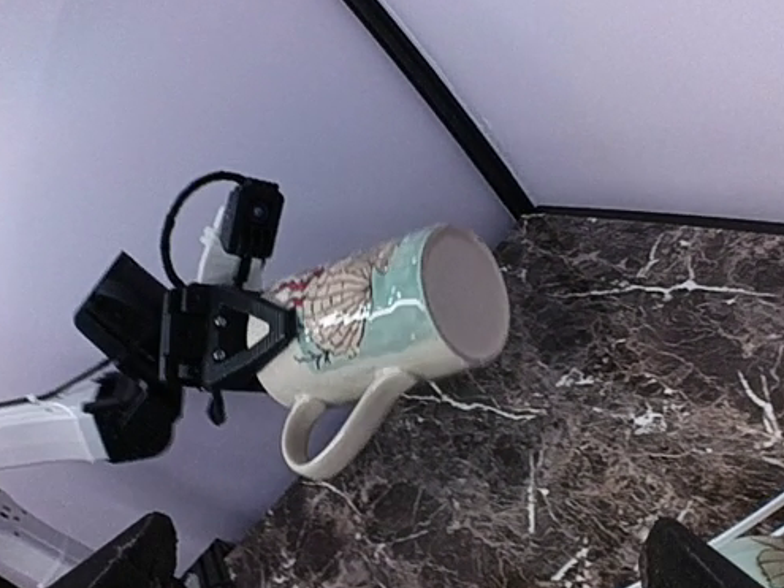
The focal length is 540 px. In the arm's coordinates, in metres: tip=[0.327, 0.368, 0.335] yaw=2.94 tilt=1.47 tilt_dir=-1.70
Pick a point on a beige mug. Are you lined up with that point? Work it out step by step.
Beige mug: pixel (407, 311)
Spot straight below the gripper: below the picture
Gap right in the picture ≈ -0.034 m
Gap up in the picture ≈ 0.155 m
Picture right, in the arm's axes = (cos(yaw), sin(yaw)) = (cos(2.94), sin(2.94)) = (-0.980, 0.200)
Picture up, in the arm's axes = (-sin(yaw), cos(yaw)) = (-0.200, -0.980)
Move = gap right × picture right + gap up × picture up = -0.034 × (-0.980, 0.200) + 0.155 × (-0.200, -0.980) = (0.002, -0.159) m
Target = tip + move = (0.327, 0.368) + (0.002, -0.159) = (0.329, 0.209) m
Length of the move = √(0.002² + (-0.159)²) = 0.159 m
Lined up (within 0.02 m)? 0.159 ≥ 0.02, so no
